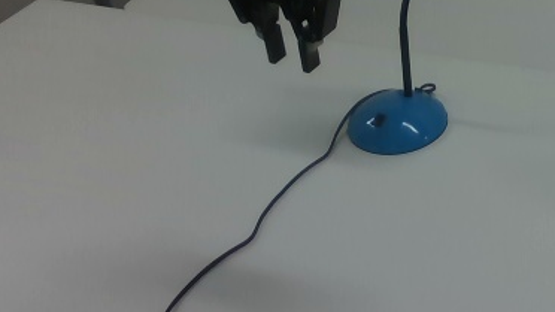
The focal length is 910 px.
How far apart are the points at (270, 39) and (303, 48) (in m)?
0.046
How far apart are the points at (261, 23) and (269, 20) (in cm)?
1.3
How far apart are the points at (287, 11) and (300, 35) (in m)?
0.029
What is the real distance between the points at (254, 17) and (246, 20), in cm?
0.8
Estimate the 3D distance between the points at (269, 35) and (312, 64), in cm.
5.5
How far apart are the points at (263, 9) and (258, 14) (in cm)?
0.7
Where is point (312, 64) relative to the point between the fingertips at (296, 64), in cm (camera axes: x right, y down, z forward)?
1.9, 0.1, -2.4
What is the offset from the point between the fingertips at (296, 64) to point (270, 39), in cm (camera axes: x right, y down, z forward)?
-2.4, -2.5, -1.0
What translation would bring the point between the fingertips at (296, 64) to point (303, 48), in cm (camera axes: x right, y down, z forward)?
1.2, -1.5, -3.7
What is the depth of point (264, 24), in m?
0.903
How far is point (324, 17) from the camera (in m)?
0.849
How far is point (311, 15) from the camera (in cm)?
88.6
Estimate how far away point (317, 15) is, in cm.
85.2
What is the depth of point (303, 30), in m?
0.874
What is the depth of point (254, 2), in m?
0.884
